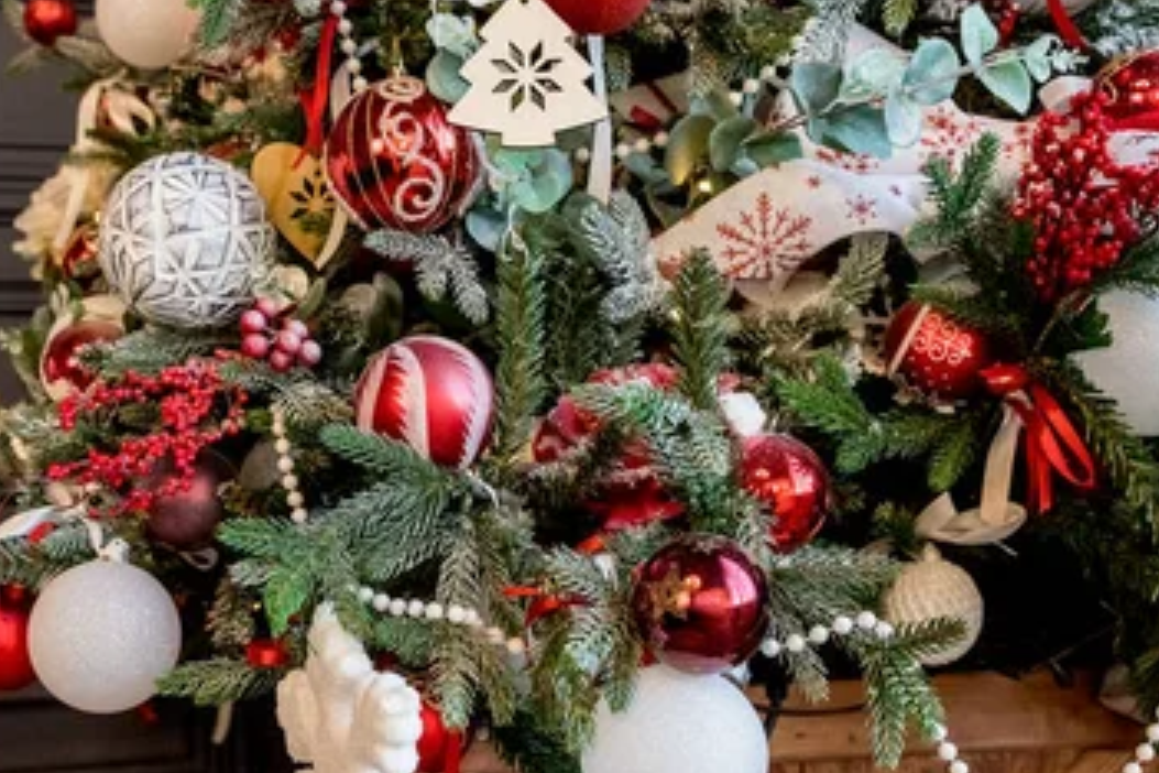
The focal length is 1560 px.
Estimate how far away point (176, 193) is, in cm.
82.2
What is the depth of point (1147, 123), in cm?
79.6
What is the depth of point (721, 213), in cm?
83.8
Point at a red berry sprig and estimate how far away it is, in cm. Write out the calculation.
Position in the image: (1091, 196)
Edge pixels: (1038, 292), (1111, 130)
Size in pixels = √((1111 − 1038)² + (292 − 130)²) = 178 px
Actual size ≈ 8.2 cm
Depth = focal length × actual size ÷ size in pixels = 1560 × 8.2 ÷ 178 = 71.9 cm
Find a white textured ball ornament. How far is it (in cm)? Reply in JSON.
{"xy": [678, 761], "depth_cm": 66.3}
